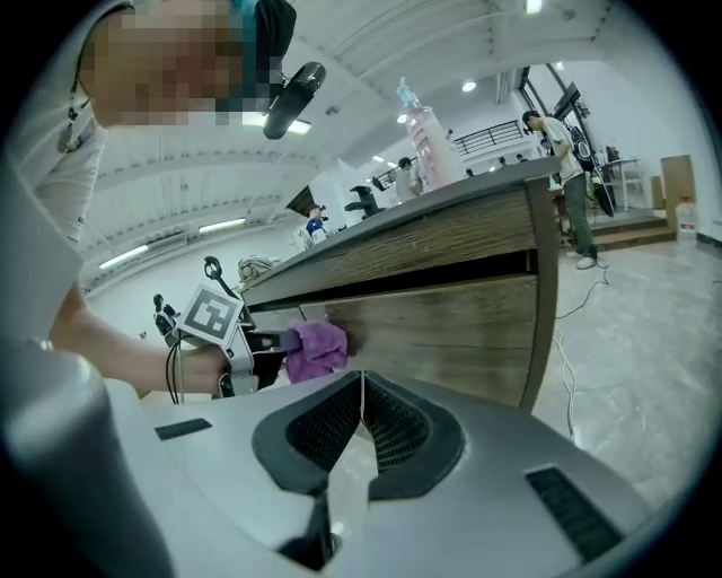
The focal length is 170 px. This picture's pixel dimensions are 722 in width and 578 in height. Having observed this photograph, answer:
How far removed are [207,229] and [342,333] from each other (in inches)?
185.26

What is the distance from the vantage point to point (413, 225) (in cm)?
15.1

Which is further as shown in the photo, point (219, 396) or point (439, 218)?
point (219, 396)

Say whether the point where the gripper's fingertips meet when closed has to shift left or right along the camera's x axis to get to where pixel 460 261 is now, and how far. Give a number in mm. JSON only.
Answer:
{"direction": "right", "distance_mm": 96}

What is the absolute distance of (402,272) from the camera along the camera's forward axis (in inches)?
6.96

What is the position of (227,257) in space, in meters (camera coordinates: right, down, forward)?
(-3.841, -0.873, 4.103)

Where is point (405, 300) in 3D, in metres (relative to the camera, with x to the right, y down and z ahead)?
(0.050, 0.014, 0.193)

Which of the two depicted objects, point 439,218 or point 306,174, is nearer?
point 439,218

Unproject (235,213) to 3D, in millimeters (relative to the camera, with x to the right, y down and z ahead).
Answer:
(-3060, -1802, 3381)

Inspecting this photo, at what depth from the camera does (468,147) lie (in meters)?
4.63

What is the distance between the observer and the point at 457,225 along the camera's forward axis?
0.425 ft

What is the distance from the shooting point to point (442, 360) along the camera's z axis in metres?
0.20

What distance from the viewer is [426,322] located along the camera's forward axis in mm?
188

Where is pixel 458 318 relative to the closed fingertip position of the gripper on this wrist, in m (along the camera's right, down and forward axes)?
(0.108, -0.021, 0.058)

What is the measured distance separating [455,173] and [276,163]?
3462 millimetres

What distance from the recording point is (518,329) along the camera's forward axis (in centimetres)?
13.0

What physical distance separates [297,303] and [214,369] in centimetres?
19.8

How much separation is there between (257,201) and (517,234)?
4894 millimetres

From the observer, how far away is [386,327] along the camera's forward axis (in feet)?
0.74

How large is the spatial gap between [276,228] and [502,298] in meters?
6.01

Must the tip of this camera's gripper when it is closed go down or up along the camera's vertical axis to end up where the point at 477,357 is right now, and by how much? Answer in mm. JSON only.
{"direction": "down", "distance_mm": 25}

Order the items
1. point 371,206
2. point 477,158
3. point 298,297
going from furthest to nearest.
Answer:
1. point 477,158
2. point 371,206
3. point 298,297

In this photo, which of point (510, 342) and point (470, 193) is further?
point (510, 342)

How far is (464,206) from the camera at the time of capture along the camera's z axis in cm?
12.0

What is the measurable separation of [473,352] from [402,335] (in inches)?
3.50

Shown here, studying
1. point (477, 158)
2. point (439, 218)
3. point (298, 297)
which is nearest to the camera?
point (439, 218)

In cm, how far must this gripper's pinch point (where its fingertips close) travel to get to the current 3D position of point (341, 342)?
16.2
